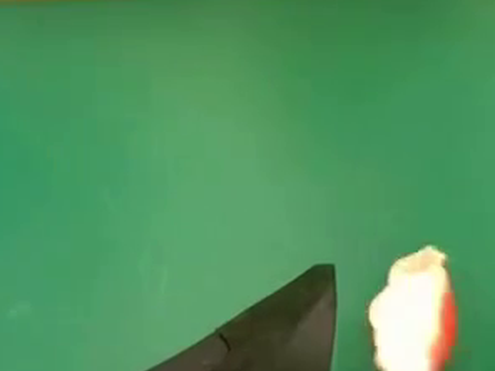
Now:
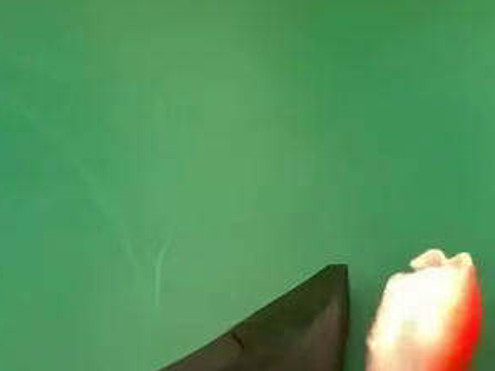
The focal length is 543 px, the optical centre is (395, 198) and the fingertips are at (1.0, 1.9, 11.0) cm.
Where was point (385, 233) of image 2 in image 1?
[368, 237]
